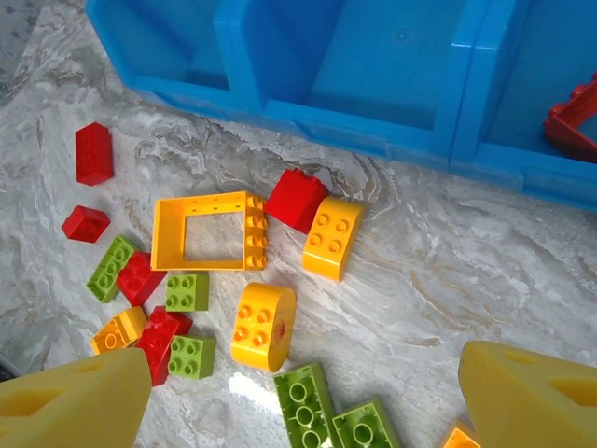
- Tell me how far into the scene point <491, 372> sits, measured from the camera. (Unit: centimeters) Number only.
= 7.9
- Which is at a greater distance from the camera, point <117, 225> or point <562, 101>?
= point <117, 225>
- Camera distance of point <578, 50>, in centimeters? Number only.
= 25.1
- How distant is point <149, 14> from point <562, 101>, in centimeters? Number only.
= 34.3
